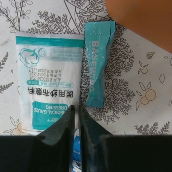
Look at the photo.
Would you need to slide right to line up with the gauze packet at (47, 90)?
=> no
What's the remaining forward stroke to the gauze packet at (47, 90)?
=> 0.011 metres
